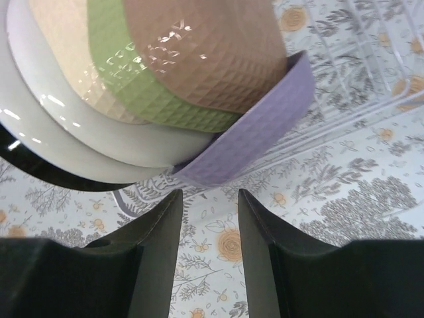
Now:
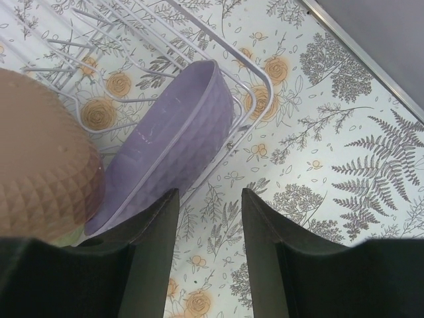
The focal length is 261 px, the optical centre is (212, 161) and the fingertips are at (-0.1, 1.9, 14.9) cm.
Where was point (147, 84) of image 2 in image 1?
[318, 30]
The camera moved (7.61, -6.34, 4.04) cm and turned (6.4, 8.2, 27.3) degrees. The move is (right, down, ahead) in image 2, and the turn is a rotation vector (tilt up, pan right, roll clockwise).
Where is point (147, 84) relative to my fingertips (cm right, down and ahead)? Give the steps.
Match in image 1: (318, 30)
Lens distortion: small
Without the rotation = (318, 30) rotated by (-6.4, -8.2, -27.3) degrees = (215, 45)
Disparity in x = 215 - 147 = 68 px
Pixels from centre = 215 - 212 = 3 px
Depth = (focal length × move right - pixels from centre × move ahead) / disparity = (261 × 7.61 - 3 × 4.04) / 68 = (1986.21 - 12.12) / 68 = 1974.09 / 68 = 29.0 cm
Right of the camera = (x - centre x) × depth / focal length = (147 - 212) × 29.0 / 261 = -7.2 cm
Down from the camera = (y - centre y) × depth / focal length = (84 - 161) × 29.0 / 261 = -8.6 cm
From the fingertips = (right, down, depth) - fingertips = (-7.2, -8.6, 29.0) - (-0.1, 1.9, 14.9) = (-7.1, -10.5, 14.1) cm
Would closing now pinch that exact spot? no
